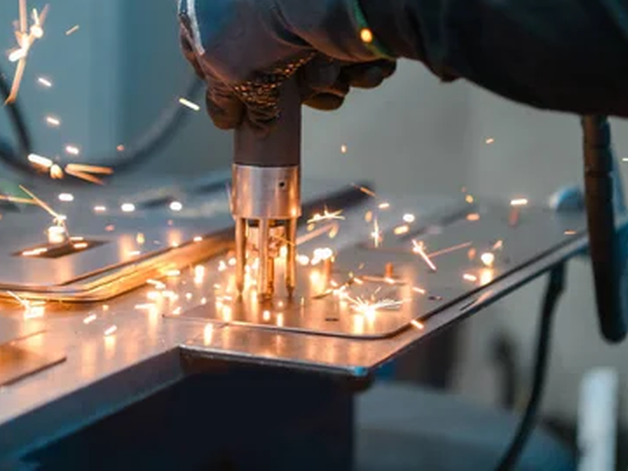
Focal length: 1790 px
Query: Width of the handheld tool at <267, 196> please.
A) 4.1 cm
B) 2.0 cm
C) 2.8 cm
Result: A
